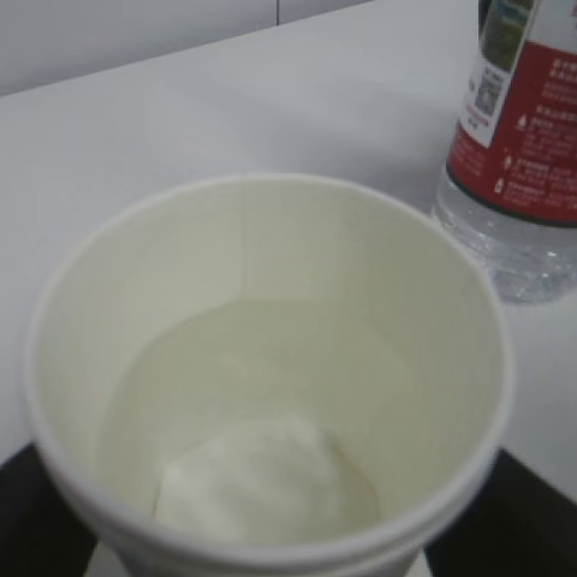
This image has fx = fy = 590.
Moving straight along its axis, the tool tip reaches the level of the bottle @ (534, 195) after 3.2 in.
To aim directly at the cup @ (202, 247), the end effector must shift, in its own camera frame, up.
The planar move that aligns the end effector with the bottle @ (534, 195) is 3.3 in to the right and 1.1 in up.
The side offset from the fingertips to the cup @ (202, 247) works out to 0.5 in to the left.
The cup @ (202, 247) lies ahead of the gripper tips, along the gripper axis, by 0.2 in.
